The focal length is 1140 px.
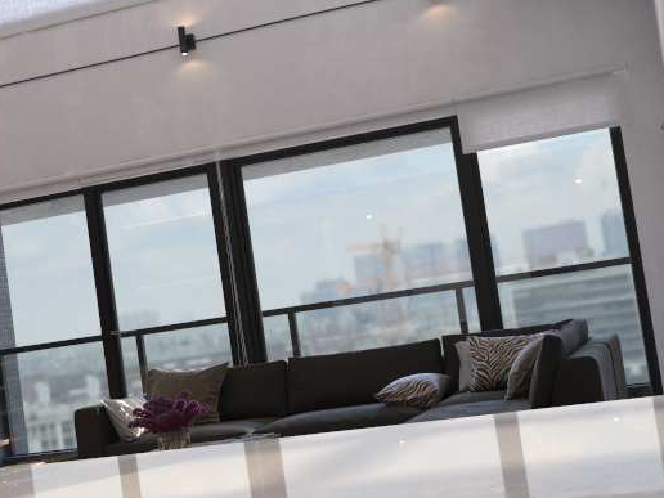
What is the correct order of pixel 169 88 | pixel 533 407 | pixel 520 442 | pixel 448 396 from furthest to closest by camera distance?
pixel 169 88 > pixel 448 396 > pixel 533 407 > pixel 520 442

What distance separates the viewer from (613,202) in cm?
698

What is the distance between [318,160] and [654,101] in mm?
2130

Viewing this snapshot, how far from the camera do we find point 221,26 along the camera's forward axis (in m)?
7.63

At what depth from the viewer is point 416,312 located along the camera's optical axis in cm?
731

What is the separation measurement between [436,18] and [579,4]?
2.87 ft

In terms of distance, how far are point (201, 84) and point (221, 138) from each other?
400 mm

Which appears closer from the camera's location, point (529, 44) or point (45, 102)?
point (529, 44)

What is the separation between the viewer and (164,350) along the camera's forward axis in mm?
7794

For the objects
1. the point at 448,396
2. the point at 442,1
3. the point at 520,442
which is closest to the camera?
the point at 520,442

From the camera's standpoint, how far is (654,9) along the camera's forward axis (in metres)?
6.59

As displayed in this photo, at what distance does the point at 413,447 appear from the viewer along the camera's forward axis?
139 centimetres

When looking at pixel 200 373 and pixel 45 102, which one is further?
pixel 45 102

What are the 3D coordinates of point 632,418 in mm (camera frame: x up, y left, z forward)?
(-203, -358, 1373)

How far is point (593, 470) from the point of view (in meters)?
1.03

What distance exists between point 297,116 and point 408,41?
862 mm

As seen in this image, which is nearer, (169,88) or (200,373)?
(200,373)

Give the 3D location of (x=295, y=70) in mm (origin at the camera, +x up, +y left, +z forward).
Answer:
(1173, 242, 7483)

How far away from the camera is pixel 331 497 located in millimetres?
1083

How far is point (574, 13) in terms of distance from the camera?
6986 mm

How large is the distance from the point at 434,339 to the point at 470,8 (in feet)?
6.87

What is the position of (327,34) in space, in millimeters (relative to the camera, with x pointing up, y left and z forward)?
(1397, 31, 7425)

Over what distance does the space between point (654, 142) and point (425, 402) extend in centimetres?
214
